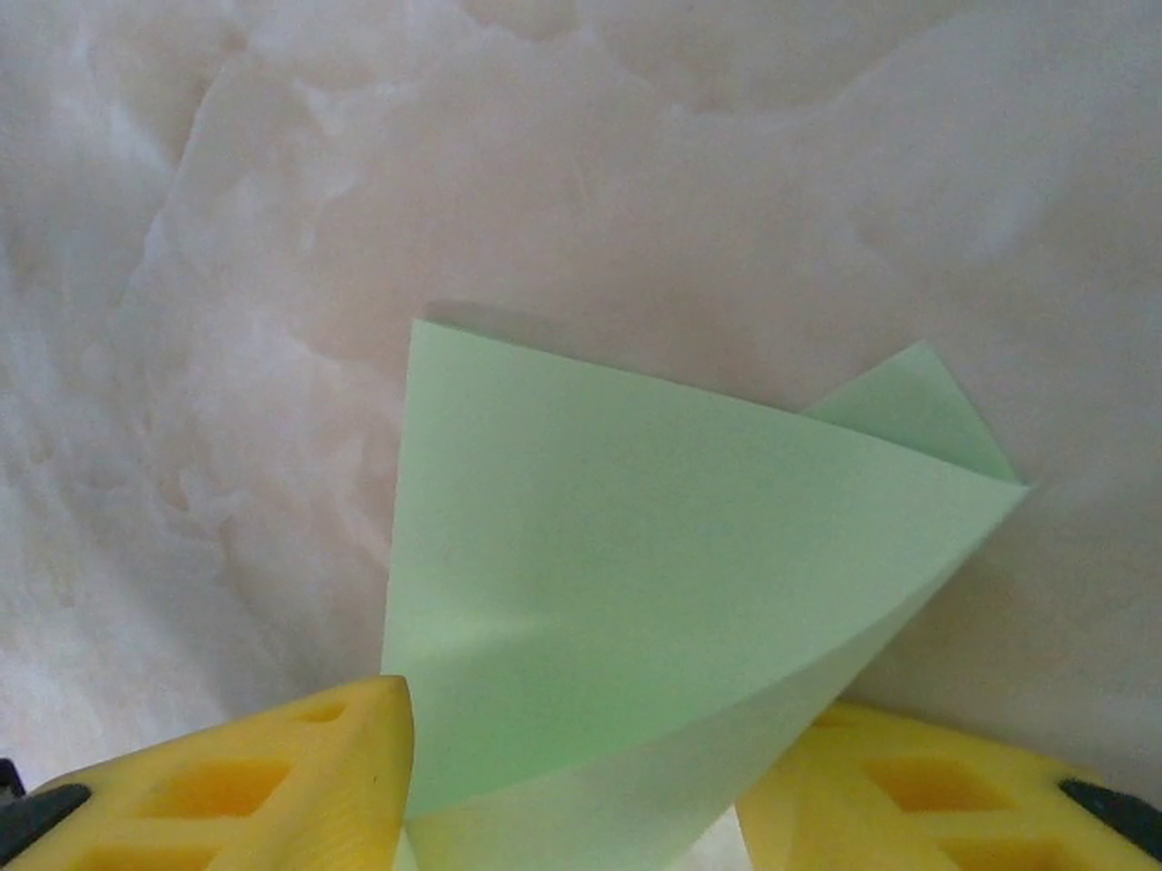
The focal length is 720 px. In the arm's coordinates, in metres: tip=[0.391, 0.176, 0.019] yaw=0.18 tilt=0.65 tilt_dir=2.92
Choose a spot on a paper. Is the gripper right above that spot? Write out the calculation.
Paper: pixel (636, 581)
Going straight down, the gripper lands at: (594, 706)
Offset right in the picture ≈ 0.005 m
Offset up in the picture ≈ 0.018 m
Picture right, in the arm's axes = (cos(yaw), sin(yaw)) = (cos(0.18), sin(0.18)) = (0.984, 0.179)
Picture up, in the arm's axes = (-sin(yaw), cos(yaw)) = (-0.179, 0.984)
Move = offset right × picture right + offset up × picture up = 0.005 × (0.984, 0.179) + 0.018 × (-0.179, 0.984) = (0.002, 0.019) m
New position = tip + move = (0.391, 0.176) + (0.002, 0.019) = (0.393, 0.195) m
Distance to move = √(0.002² + 0.019²) = 0.019 m
Lined up (within 0.02 m)? 0.019 < 0.02, so yes
